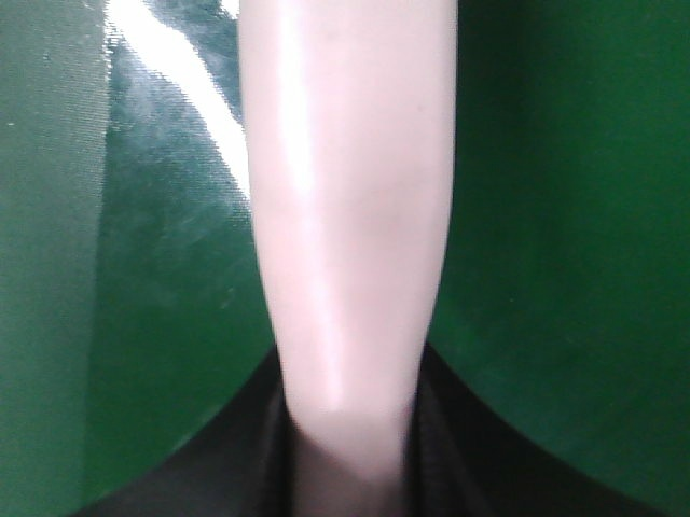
Which one is closer to the lens, pixel (419, 259) or pixel (176, 213), in this image? Use a full sentence. -> Of pixel (419, 259) and pixel (176, 213), the shallower in depth is pixel (419, 259).
Which one is more distant from the lens: pixel (491, 499) or pixel (488, 33)? Use a full sentence. -> For pixel (491, 499) versus pixel (488, 33), the deeper object is pixel (488, 33).
Is the separation between pixel (518, 115) and the camera under 40 centimetres? -> yep
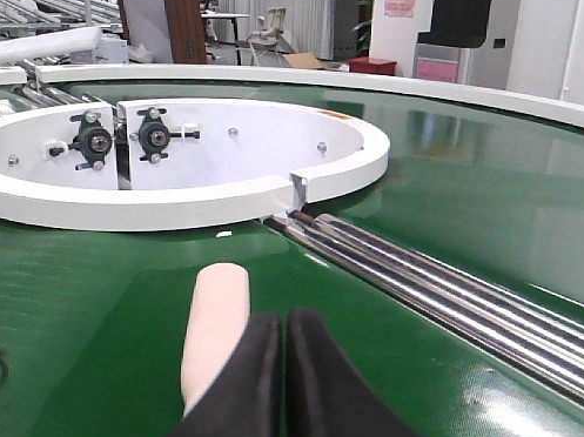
Which one is closer to the lens, pixel (45, 72) or pixel (541, 67), in this image? Use a full sentence. -> Of pixel (45, 72) and pixel (541, 67), the shallower in depth is pixel (45, 72).
Which one is more distant from the lens: pixel (457, 86) or pixel (505, 318)? Use a full sentence. -> For pixel (457, 86) versus pixel (505, 318), the deeper object is pixel (457, 86).
Is the separation between pixel (72, 102) and the camera under 90 centimetres? -> nope
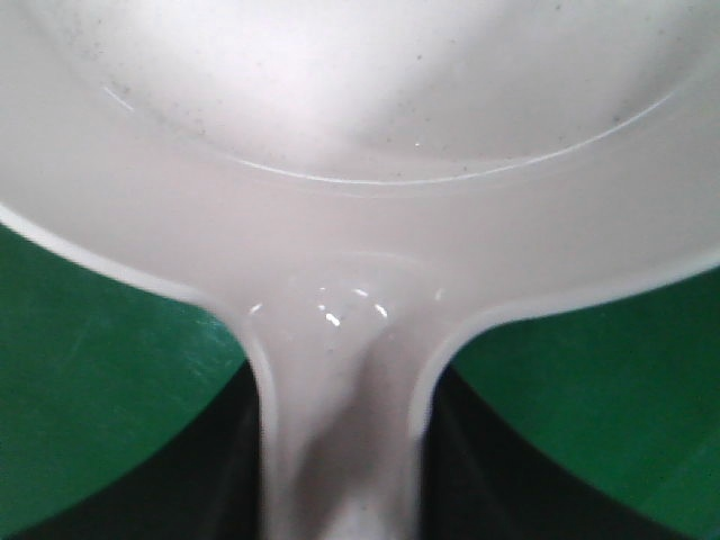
Which one is closer to the lens, pixel (627, 183) or pixel (167, 129), in this image? Use a full sentence. -> Of pixel (627, 183) and pixel (167, 129), the shallower in depth is pixel (627, 183).
Which one is more distant from the lens: pixel (493, 165) or pixel (581, 404)? Use a full sentence. -> For pixel (493, 165) versus pixel (581, 404), the deeper object is pixel (581, 404).
Is the separation between pixel (359, 95) and the camera under 30 centimetres? -> yep
